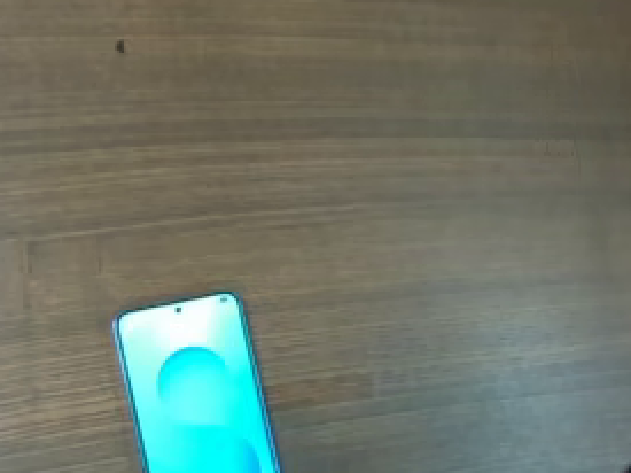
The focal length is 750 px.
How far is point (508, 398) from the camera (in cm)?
47.0
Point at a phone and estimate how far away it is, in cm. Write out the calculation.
Position in the image: (191, 373)
Edges: (142, 450), (267, 423)
Size in pixels = sqrt((267 - 142)^2 + (450 - 423)^2) = 128 px
Real size: about 6.8 cm
Distance from the camera = focal length * real size / size in pixels = 750 * 6.8 / 128 = 39.8 cm
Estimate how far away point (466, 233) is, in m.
0.476
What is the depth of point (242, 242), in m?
0.426
